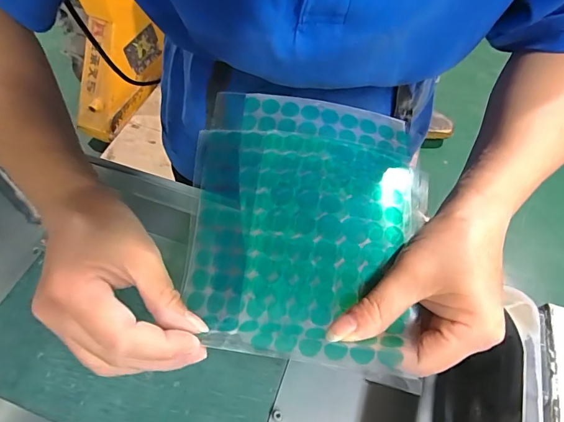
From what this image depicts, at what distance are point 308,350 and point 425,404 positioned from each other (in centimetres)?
19.2

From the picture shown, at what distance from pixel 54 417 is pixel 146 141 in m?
1.123

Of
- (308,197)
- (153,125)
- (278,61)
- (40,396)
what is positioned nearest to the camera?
(308,197)

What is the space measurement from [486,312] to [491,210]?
6.0 cm

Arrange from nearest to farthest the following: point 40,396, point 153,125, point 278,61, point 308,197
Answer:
1. point 308,197
2. point 278,61
3. point 40,396
4. point 153,125

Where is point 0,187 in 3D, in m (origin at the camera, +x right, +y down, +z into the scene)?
(-0.264, -0.022, 0.375)

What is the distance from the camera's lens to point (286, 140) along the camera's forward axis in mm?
250

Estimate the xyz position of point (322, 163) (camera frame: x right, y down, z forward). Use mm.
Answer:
(25, -29, 244)

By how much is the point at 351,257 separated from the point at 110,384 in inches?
9.69

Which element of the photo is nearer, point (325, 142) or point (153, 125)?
point (325, 142)

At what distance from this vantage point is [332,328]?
207 millimetres

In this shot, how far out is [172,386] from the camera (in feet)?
1.106

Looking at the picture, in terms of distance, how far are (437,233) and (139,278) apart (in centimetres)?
15.8

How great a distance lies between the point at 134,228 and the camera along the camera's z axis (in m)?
0.224

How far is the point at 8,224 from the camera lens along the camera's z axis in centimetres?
39.7

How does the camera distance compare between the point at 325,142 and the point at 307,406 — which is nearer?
the point at 325,142

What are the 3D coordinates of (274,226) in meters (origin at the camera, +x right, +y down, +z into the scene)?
(-0.004, 0.009, 0.241)

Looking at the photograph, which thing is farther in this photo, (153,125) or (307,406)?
(153,125)

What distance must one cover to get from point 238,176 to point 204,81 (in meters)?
0.192

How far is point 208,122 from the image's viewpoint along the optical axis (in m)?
0.420

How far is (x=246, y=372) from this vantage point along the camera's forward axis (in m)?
0.344

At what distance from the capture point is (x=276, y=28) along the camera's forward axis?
0.801ft

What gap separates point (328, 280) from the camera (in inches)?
8.92
